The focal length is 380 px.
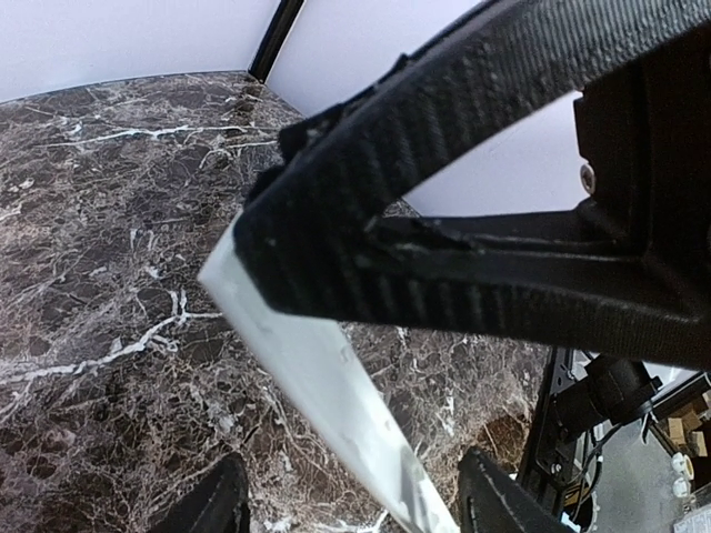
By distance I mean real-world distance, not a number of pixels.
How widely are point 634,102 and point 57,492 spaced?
288 millimetres

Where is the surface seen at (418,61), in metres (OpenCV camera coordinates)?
(0.008, -0.024, 0.039)

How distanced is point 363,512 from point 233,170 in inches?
14.82

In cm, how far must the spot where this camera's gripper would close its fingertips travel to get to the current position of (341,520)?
18.6

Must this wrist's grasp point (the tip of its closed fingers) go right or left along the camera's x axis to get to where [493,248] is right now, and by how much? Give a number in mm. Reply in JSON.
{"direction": "right", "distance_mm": 19}

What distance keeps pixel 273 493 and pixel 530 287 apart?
24.5cm

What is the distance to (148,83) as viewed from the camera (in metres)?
0.462

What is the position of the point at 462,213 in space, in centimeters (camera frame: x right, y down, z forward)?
(19.2, -9.0, 60.6)

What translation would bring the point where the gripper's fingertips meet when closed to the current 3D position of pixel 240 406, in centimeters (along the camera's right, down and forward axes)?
(-7.8, 4.6, 16.3)

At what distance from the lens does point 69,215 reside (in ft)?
0.901

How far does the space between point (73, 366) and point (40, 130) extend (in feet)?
0.950

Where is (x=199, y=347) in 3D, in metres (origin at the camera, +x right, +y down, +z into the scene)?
(-0.111, 0.059, 0.269)

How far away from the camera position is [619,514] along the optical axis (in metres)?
0.346

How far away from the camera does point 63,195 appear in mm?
283

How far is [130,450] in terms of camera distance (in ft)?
0.642

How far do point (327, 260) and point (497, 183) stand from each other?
1.901 ft

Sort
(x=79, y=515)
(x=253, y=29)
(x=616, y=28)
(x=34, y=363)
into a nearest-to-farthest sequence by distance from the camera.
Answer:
(x=616, y=28), (x=79, y=515), (x=34, y=363), (x=253, y=29)

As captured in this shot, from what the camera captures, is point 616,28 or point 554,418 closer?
point 616,28

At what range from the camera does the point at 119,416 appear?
20.6cm

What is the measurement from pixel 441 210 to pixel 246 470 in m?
0.514

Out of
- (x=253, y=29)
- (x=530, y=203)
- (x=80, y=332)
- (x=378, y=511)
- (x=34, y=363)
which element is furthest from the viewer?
(x=253, y=29)

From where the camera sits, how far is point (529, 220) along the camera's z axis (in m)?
0.061

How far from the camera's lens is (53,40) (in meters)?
0.325

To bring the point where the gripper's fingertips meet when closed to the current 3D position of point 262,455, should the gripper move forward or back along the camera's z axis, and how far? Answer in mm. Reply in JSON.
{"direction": "forward", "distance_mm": 147}

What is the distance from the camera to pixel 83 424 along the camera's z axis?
189 millimetres

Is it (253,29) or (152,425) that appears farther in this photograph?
(253,29)

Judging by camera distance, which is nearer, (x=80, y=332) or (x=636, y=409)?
(x=80, y=332)
